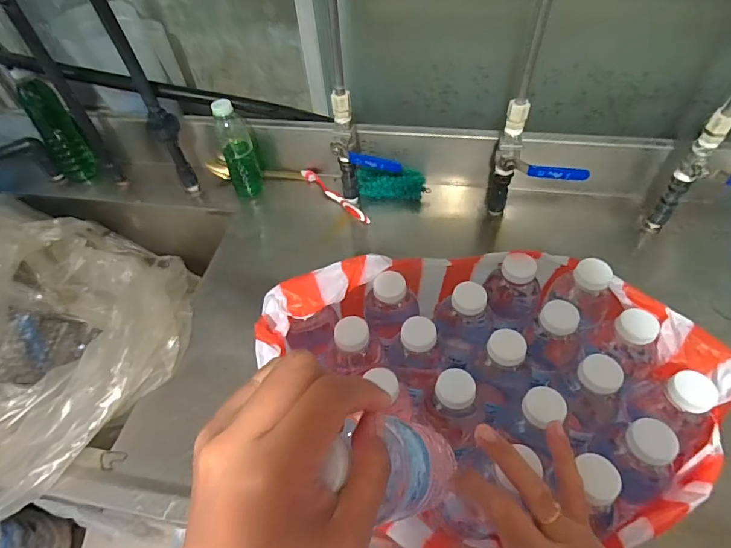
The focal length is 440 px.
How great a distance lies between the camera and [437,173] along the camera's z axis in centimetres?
102.9

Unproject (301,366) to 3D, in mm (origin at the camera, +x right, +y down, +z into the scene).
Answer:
(-26, 38, 180)

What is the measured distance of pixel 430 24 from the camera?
0.72 metres

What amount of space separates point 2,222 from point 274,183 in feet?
1.42

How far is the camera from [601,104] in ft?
2.41

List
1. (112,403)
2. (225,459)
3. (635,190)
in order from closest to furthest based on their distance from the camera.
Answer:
1. (225,459)
2. (112,403)
3. (635,190)

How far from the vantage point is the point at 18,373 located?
782 millimetres

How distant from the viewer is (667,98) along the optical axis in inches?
26.86

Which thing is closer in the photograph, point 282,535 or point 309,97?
point 282,535

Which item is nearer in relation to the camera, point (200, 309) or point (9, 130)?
point (200, 309)

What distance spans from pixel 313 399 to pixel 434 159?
0.92m

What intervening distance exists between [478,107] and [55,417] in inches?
31.07

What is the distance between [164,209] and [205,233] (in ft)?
0.29

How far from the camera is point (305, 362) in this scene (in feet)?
0.59

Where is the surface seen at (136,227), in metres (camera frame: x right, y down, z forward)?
(-0.473, -0.095, 0.903)

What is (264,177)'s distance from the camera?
839 mm

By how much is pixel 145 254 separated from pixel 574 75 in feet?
2.82

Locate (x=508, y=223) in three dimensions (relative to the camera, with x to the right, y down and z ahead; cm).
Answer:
(24.9, -8.9, 76.0)

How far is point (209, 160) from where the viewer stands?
847mm

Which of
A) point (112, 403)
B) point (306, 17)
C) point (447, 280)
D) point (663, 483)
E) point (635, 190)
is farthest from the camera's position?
point (635, 190)

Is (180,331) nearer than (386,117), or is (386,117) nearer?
(180,331)

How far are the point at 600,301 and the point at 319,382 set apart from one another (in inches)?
13.85

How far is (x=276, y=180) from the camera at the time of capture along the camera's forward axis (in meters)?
0.84
